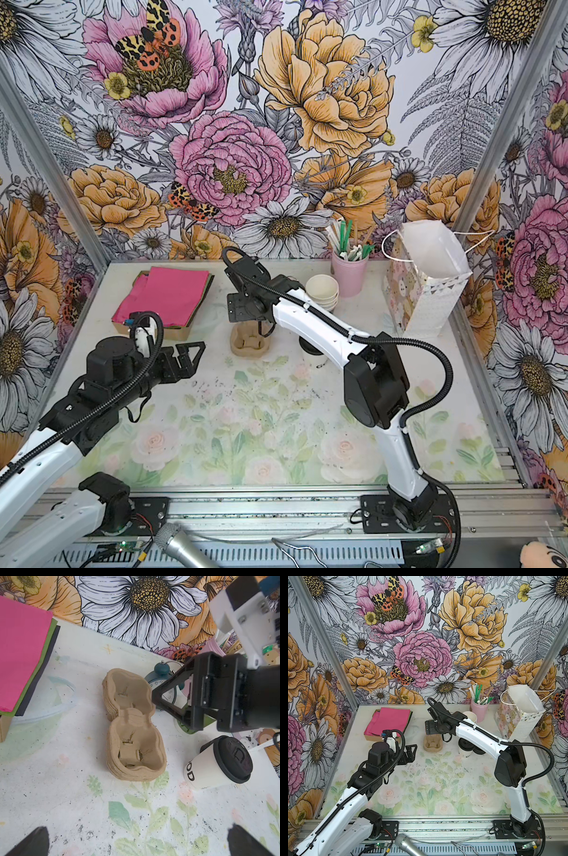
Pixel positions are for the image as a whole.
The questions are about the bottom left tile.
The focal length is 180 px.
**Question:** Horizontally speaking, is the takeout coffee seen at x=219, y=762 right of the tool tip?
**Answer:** yes

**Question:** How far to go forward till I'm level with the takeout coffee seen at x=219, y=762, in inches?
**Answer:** 8.3 inches

